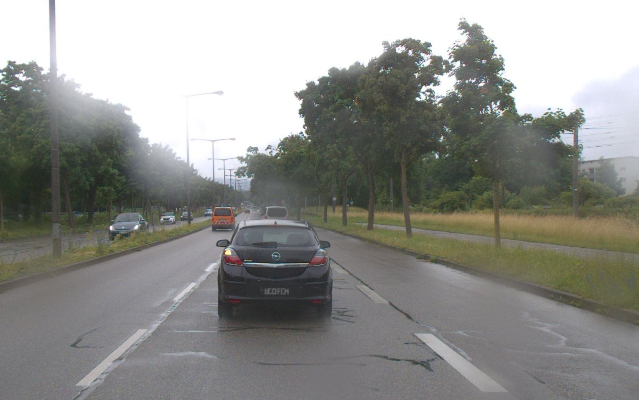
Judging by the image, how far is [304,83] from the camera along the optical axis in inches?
1811

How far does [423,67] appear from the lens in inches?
1341

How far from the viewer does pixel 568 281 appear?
1355 cm

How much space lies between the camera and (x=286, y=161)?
7816 centimetres

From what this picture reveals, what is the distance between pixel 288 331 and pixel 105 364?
2.69 m

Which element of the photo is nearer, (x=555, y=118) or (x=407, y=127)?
(x=555, y=118)

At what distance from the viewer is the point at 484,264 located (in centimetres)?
1831

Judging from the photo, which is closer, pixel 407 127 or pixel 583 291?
pixel 583 291

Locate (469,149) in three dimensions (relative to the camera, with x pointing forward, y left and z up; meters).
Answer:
(19.69, -4.33, 1.38)

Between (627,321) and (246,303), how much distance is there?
19.2 ft

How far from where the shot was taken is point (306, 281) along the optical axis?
29.5 feet

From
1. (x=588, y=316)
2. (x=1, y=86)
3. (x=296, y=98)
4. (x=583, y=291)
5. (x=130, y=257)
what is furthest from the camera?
(x=1, y=86)

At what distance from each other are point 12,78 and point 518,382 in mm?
64586

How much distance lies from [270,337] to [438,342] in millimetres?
2136

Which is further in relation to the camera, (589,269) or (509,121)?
(509,121)

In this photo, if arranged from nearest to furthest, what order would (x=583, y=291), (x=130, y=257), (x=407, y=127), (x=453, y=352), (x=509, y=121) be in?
1. (x=453, y=352)
2. (x=583, y=291)
3. (x=509, y=121)
4. (x=130, y=257)
5. (x=407, y=127)

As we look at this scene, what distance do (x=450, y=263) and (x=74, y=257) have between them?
1108 centimetres

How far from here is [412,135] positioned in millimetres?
31058

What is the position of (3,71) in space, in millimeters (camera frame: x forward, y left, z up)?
(60687, 28814, 11177)

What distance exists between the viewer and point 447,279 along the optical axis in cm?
1657

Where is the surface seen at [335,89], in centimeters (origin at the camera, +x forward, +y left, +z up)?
(4378, -101, 677)

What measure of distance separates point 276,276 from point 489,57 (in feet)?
49.4

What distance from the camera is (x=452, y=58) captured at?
21.4 metres
